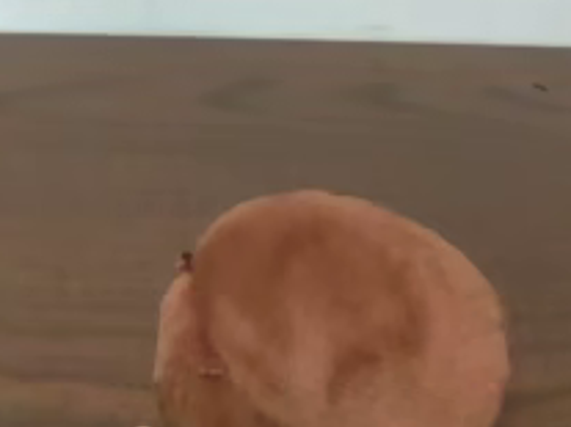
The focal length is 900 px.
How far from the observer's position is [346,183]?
1.471ft

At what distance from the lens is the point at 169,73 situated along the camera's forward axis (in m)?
0.543

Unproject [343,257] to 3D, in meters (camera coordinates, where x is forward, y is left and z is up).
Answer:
(0.253, -0.015, -0.013)

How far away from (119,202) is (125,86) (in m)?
0.127

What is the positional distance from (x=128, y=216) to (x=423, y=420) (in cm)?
20.6

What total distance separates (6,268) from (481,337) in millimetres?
211

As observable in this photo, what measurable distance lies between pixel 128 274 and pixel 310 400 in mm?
145

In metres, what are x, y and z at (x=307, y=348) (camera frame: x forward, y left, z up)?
(0.249, -0.005, -0.038)

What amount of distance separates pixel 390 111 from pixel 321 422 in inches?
11.49

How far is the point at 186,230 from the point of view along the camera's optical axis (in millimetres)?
404

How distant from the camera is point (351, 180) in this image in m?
0.451

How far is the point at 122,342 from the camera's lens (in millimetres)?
337

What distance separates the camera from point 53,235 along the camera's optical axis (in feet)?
1.295

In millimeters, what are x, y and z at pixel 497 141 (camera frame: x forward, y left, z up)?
(494, -111, 37)

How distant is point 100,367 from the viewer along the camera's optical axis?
1.065ft

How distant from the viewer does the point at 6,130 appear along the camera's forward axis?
47.1 cm

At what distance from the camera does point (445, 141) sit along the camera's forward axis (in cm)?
49.1
